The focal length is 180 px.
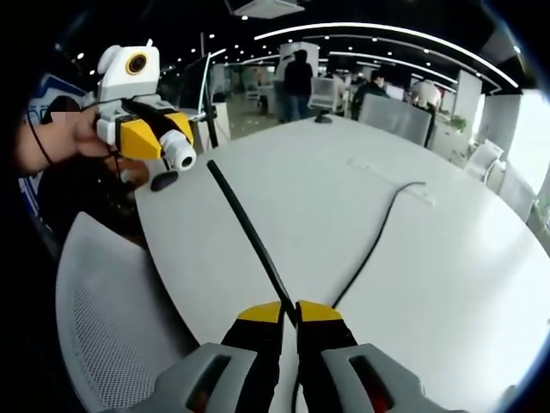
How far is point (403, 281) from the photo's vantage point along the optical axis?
0.243 meters

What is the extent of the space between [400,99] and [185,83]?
3.439 m

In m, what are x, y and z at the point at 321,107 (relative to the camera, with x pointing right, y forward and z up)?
(0.612, 2.498, 1.705)

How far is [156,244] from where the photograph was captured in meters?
0.307

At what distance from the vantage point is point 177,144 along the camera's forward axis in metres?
0.100

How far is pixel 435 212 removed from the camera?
1.203 ft

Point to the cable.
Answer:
[250,233]

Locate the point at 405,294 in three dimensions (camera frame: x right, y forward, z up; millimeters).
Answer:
(198, 226, -131)

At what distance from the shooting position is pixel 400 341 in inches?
6.75

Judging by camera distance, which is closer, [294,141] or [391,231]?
[391,231]

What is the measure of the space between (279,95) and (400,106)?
2.699 m

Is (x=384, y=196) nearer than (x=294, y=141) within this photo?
Yes

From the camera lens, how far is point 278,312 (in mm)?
88

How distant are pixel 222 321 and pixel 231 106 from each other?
513.7 centimetres

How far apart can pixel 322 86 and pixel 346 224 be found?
9.359 ft

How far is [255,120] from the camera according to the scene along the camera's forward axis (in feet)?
11.478

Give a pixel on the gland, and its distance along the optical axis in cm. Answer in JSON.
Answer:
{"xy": [181, 154], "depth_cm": 9.8}

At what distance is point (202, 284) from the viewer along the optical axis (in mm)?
253

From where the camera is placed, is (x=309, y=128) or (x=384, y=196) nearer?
(x=384, y=196)
